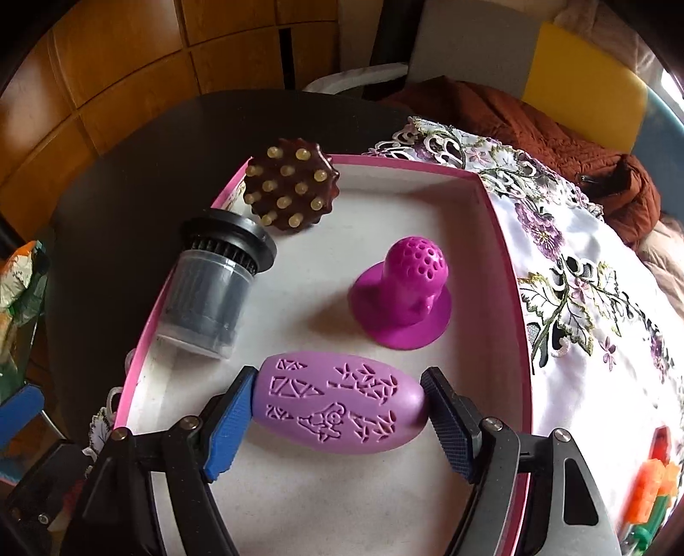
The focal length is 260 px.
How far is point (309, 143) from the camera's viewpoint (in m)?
0.146

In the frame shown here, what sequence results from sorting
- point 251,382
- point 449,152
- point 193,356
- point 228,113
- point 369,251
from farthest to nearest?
1. point 228,113
2. point 449,152
3. point 369,251
4. point 193,356
5. point 251,382

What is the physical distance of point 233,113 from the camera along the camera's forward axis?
0.332 m

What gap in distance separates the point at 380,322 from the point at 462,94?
62.5 centimetres

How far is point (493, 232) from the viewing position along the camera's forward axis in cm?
14.2

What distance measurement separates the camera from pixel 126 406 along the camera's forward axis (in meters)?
0.093

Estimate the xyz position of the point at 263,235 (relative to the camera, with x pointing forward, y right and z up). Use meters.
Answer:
(0.124, -0.038, 0.032)

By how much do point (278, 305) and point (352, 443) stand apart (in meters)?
0.088

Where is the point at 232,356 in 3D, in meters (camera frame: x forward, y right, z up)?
(0.134, -0.059, -0.031)

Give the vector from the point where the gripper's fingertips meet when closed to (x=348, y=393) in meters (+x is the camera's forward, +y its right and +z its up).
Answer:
(-0.034, 0.002, 0.001)

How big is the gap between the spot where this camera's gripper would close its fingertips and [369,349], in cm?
1.8

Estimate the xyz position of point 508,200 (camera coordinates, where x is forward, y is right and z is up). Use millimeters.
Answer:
(195, 155, 92)

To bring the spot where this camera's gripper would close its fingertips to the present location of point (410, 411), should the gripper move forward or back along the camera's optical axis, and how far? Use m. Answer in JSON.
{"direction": "back", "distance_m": 0.037}

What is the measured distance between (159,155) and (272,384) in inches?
15.84

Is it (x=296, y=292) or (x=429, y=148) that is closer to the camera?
(x=296, y=292)

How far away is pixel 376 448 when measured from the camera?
9.1 cm

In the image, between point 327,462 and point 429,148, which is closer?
point 327,462

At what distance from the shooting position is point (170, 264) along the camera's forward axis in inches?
6.75

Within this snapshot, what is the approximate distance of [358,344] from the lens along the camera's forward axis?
0.444ft

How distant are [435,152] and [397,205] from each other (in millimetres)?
100

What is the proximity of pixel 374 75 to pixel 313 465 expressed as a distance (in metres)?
0.821

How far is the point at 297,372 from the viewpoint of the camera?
102 mm

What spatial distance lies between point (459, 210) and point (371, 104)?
26.2cm

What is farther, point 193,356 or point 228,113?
point 228,113

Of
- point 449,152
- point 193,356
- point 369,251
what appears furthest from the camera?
point 449,152

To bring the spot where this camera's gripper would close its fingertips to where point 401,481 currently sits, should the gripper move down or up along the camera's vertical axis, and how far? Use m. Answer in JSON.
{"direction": "down", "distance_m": 0.049}

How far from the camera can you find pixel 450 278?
15.3cm
